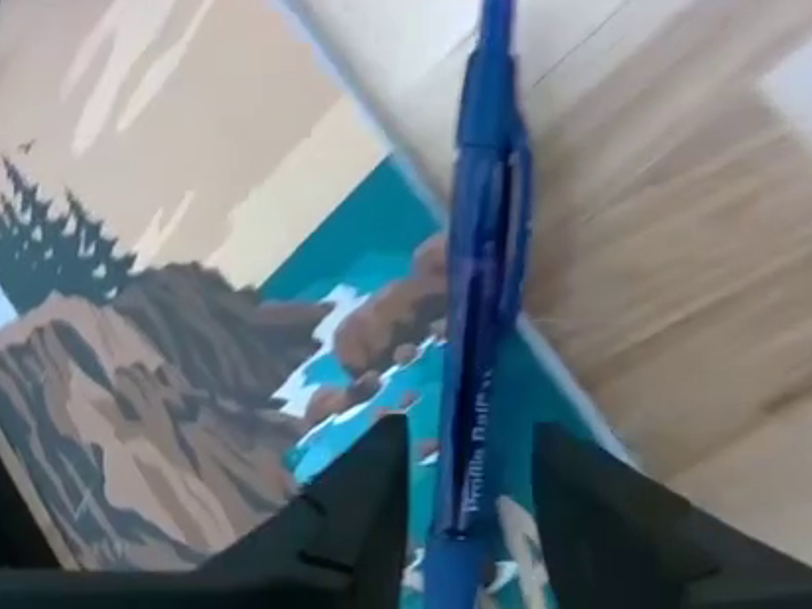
TCP correction for the blue pen located at (477, 318) - 0.002m to the right / 0.019m up
the picture card located at (131, 336) approach-axis distance ahead of gripper - 0.076m
the blue pen located at (477, 318) forward separation from the jaw tips along the tool axis - 0.015m
the picture card located at (131, 336) left-right offset from the gripper axis - 0.091m to the left
